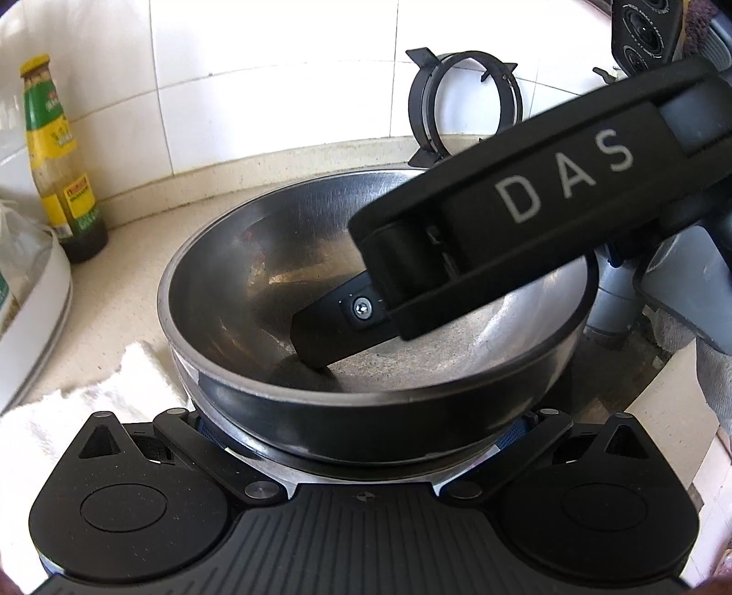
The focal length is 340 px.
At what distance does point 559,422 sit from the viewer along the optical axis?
8.2 centimetres

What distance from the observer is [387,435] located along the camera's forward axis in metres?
0.062

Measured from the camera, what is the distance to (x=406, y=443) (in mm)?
64

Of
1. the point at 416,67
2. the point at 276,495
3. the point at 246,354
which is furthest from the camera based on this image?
the point at 416,67

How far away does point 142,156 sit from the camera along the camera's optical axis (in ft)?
1.241

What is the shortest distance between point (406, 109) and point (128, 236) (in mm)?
477

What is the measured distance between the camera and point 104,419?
74mm

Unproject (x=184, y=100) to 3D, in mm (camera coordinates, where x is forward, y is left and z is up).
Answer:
(357, 250, 282)

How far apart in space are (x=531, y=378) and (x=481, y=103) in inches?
25.11

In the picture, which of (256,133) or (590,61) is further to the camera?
(590,61)

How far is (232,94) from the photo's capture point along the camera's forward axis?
0.383 metres

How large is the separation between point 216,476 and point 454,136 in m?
0.637

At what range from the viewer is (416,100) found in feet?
1.489

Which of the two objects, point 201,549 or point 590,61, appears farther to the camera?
point 590,61

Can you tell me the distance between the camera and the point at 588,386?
0.219 m

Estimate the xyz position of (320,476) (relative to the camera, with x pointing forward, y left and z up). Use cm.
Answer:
(7.5, 1.1, -4.1)

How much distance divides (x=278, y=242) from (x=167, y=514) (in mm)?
130

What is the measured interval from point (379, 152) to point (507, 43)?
1.154 feet

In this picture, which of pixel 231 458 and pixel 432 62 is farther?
pixel 432 62

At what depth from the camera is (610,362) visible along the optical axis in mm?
236

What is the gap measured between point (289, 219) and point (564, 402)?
0.715 ft

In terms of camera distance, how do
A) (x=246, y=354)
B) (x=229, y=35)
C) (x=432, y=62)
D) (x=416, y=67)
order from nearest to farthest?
(x=246, y=354), (x=229, y=35), (x=432, y=62), (x=416, y=67)

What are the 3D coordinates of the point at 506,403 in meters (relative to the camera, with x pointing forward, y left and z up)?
(0.065, -0.029, -0.020)
